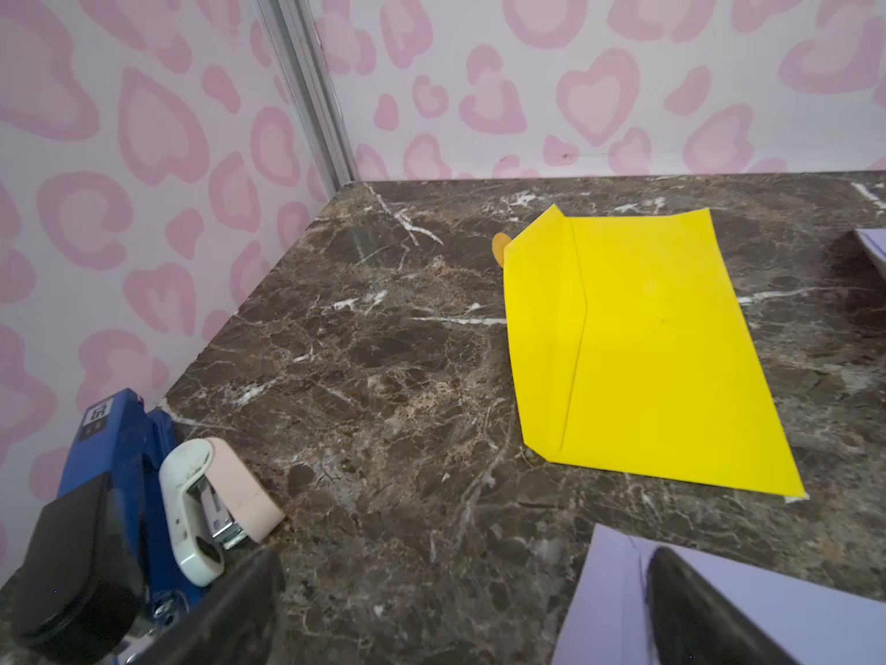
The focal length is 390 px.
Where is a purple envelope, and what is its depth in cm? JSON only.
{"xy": [817, 633], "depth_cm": 14.1}
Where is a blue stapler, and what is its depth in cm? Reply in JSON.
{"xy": [115, 435], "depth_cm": 19.7}
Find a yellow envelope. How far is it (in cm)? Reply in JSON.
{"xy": [638, 350], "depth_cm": 23.1}
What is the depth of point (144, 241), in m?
0.296
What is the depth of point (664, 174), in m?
0.390
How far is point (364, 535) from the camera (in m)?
0.190
